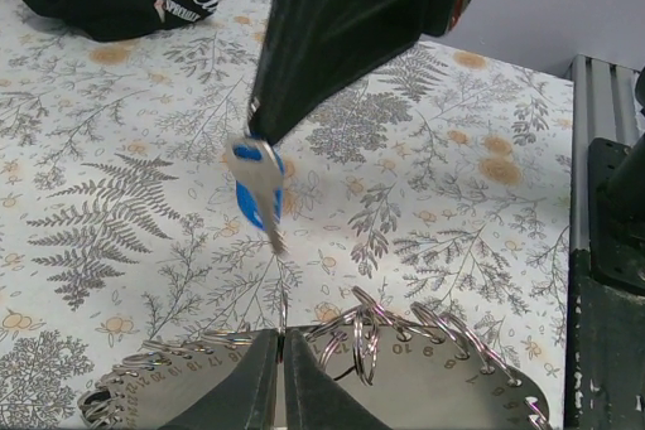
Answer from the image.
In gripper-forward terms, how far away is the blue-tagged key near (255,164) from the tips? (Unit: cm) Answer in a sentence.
Along the tool axis, the blue-tagged key near (255,164) sits beyond the tool tip by 6.0 cm.
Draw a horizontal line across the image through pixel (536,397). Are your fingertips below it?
No.
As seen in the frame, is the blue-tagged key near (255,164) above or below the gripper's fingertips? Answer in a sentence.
The blue-tagged key near (255,164) appears above the gripper's fingertips in the frame.
